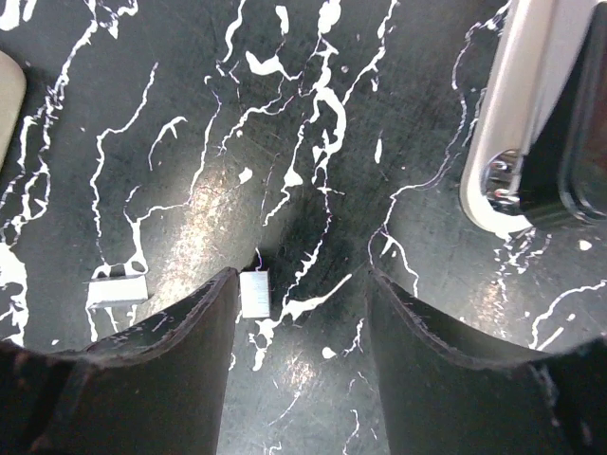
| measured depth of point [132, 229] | 170 millimeters |
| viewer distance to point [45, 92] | 163 millimeters |
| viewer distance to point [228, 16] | 157 millimeters |
